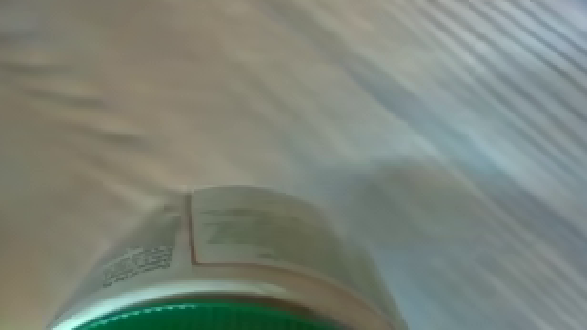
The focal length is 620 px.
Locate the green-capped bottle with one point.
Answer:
(222, 262)

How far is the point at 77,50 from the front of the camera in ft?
1.007

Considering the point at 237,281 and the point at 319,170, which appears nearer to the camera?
the point at 237,281

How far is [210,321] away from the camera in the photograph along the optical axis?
0.226 ft

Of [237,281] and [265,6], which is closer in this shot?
[237,281]

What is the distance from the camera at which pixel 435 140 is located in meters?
0.241

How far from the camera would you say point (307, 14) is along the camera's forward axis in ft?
0.850

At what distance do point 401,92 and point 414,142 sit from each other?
0.020m

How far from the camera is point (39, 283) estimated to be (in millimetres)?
323

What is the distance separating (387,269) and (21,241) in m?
0.204

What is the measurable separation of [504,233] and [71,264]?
211 mm

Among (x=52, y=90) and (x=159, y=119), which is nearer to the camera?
(x=159, y=119)

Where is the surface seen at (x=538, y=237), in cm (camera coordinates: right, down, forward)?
(8.5, 2.6, 22.8)

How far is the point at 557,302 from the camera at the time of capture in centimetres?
22.6

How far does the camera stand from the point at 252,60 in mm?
269

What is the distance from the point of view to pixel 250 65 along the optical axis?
270 millimetres

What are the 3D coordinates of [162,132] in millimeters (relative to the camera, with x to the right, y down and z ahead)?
(-62, -15, 288)

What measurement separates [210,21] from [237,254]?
0.206 meters
